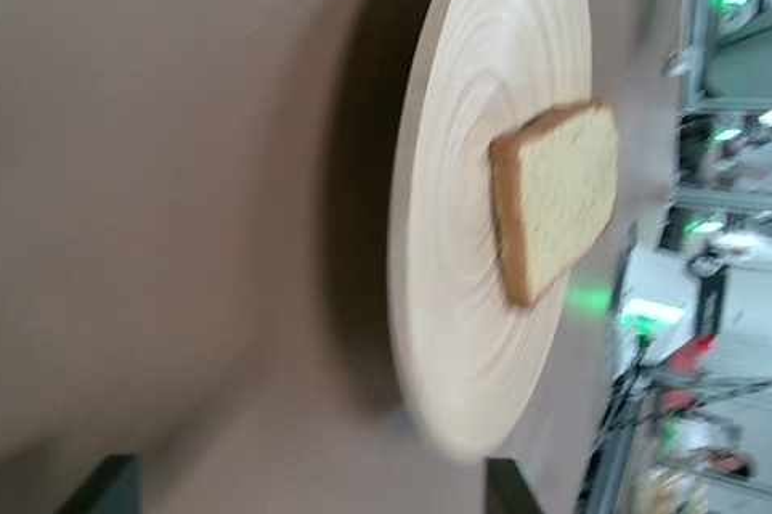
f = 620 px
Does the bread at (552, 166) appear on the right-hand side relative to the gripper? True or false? True.
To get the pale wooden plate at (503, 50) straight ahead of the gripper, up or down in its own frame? Up.
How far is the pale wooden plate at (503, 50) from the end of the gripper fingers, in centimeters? About 24.8 cm.
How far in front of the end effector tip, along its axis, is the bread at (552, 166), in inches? About 8.6 in.
